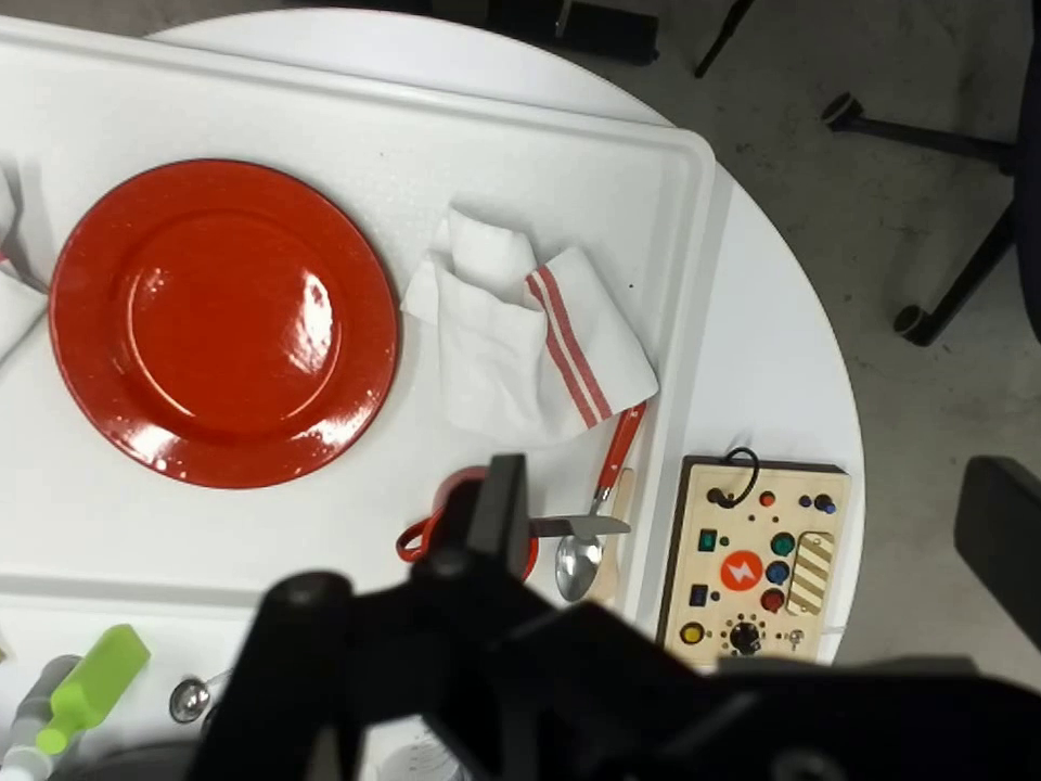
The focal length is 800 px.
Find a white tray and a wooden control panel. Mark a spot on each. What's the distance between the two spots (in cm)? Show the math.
White tray: at (589, 164), depth ≈ 63.4 cm
Wooden control panel: at (750, 526), depth ≈ 68.7 cm
Difference in the image plane ≈ 32.9 cm
Depth difference = 68.7 - 63.4 = 5.3 cm
Straight-line distance = √(difference in the image plane² + depth difference²) = √(32.9² + 5.3²) = 33.3 cm
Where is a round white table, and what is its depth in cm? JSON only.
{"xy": [778, 358], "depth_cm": 68.8}
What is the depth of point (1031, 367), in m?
1.491
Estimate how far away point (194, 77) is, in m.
0.583
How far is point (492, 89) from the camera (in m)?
0.614
